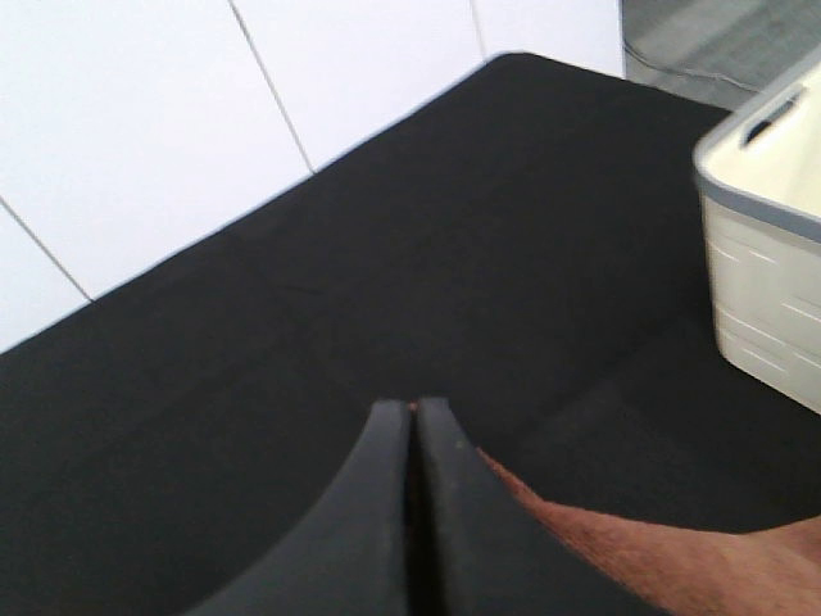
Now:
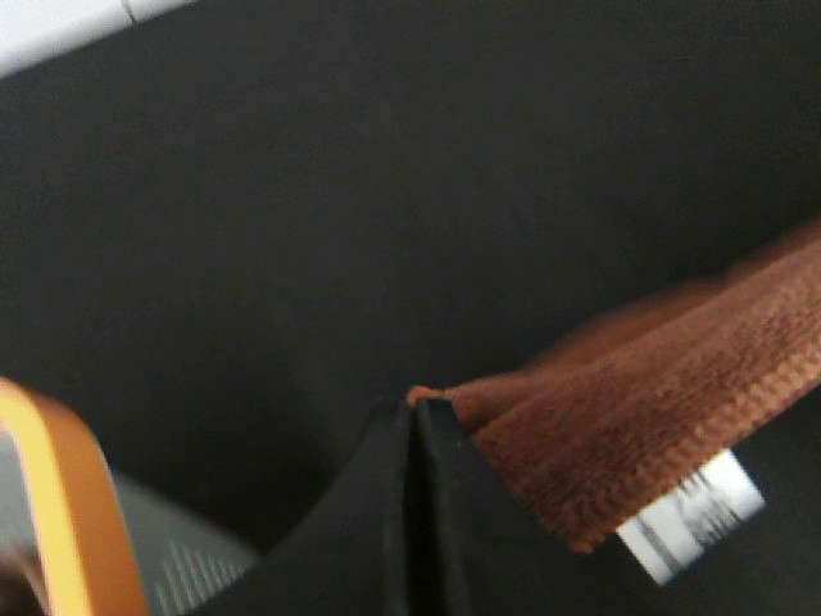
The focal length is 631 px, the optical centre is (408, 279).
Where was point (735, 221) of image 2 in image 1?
[506, 425]
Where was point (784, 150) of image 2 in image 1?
[532, 371]
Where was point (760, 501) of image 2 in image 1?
out of view
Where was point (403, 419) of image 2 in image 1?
on the gripper
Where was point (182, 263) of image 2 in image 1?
[140, 520]
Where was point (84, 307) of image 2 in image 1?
[67, 569]
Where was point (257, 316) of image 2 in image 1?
[197, 552]
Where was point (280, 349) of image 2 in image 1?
[215, 575]
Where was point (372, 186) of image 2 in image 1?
[276, 436]
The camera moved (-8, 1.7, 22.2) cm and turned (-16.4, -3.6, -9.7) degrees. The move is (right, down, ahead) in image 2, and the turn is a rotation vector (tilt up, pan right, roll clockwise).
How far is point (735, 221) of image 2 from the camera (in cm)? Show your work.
Same point in image 1: (506, 425)
Lens distortion: small
Corrected for the turn = (506, 425) rotated by (16.4, 3.6, 9.7) degrees = (533, 261)
Parallax in x = 533 − 735 = -202 px
Pixels from centre = 533 − 408 = 125 px
Depth = (focal length × move right − pixels from centre × move ahead) / parallax = (631 × (-8) − 125 × 22.2) / (-202) = (-5048 − 2775) / (-202) = -7823 / (-202) = 38.7 cm
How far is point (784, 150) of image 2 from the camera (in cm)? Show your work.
Same point in image 1: (532, 371)
Lens distortion: small
Corrected for the turn = (532, 371) rotated by (16.4, 3.6, 9.7) degrees = (571, 213)
Parallax in x = 571 − 784 = -213 px
Pixels from centre = 571 − 408 = 163 px
Depth = (focal length × move right − pixels from centre × move ahead) / parallax = (631 × (-8) − 163 × 22.2) / (-213) = (-5048 − 3618.6) / (-213) = -8666.6 / (-213) = 40.7 cm
